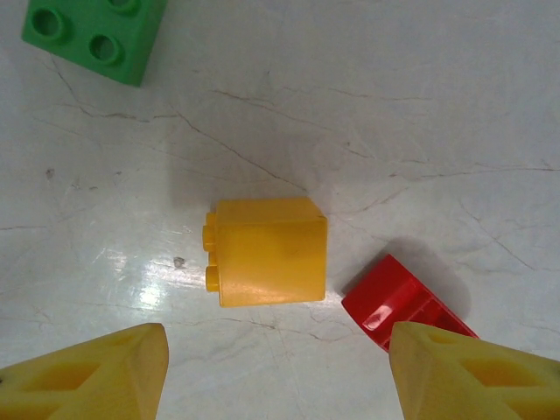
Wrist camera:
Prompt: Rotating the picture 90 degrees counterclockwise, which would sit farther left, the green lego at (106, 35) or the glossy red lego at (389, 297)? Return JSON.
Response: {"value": "the green lego"}

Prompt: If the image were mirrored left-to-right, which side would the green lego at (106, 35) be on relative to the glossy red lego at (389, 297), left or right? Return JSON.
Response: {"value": "right"}

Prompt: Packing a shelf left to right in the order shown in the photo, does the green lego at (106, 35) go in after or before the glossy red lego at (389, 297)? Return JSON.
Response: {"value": "before"}

